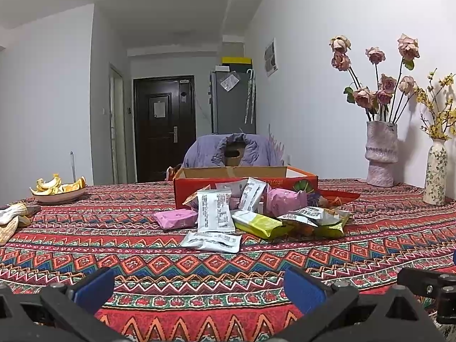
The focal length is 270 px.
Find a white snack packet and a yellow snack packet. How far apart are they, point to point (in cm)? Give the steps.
White snack packet: at (204, 242), depth: about 38.1 cm
Yellow snack packet: at (256, 224), depth: about 41.7 cm
Gap across the image: about 8.5 cm
Depth gap = 41.7 - 38.1 = 3.6 cm
Straight-line distance = sqrt(gap across the image^2 + depth gap^2) = sqrt(8.5^2 + 3.6^2) = 9.2 cm
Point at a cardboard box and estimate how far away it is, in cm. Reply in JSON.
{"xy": [188, 180], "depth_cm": 57.0}
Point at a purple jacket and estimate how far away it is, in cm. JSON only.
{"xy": [206, 152], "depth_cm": 156.5}
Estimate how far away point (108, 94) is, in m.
3.37
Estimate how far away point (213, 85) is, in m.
3.15
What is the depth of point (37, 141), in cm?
275.5
